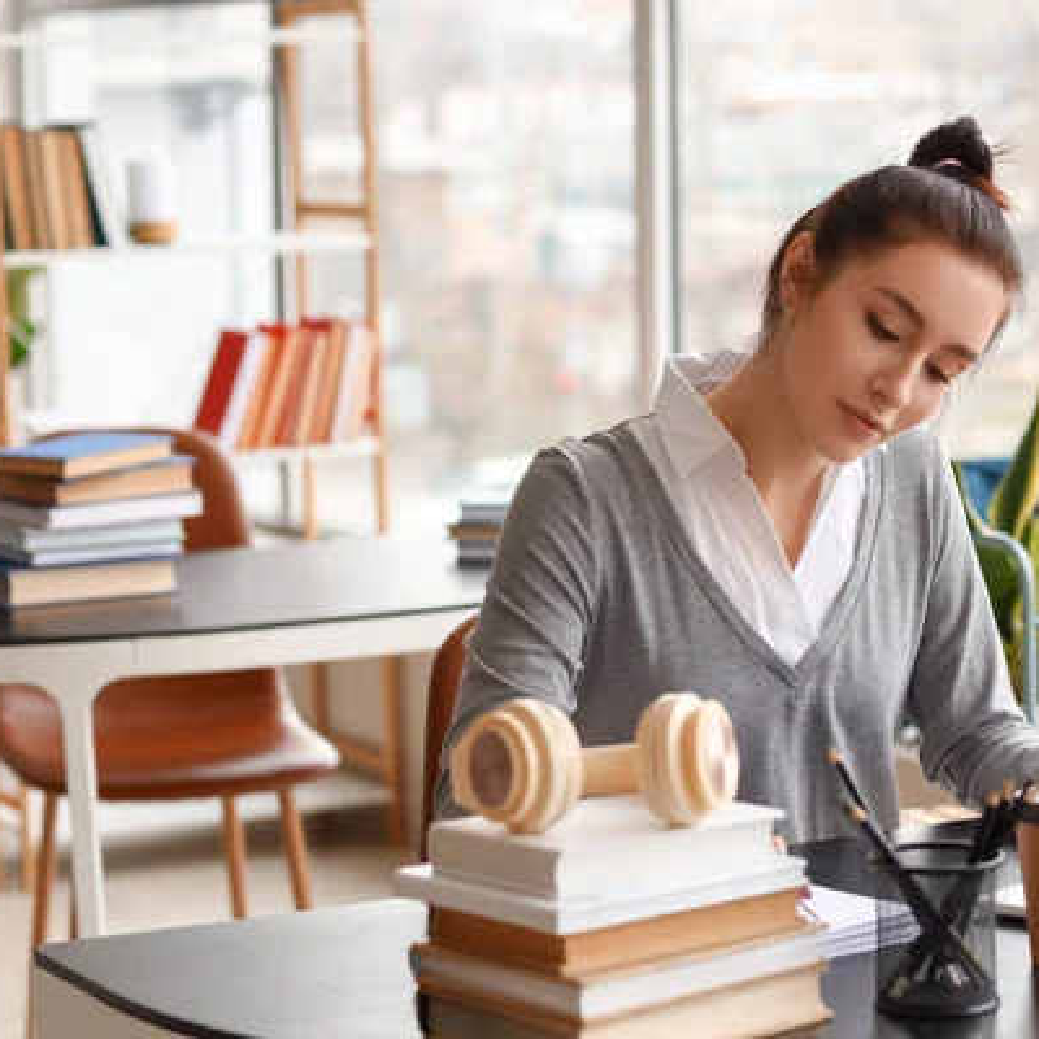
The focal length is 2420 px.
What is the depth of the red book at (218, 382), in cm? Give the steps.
Opposite edges: (237, 329), (205, 434)
True span ≈ 21.3 cm
Span in pixels = √((237 − 205)² + (434 − 329)²) = 110 px
Depth = focal length × true span / span in pixels = 2420 × 21.3 / 110 = 468.6 cm
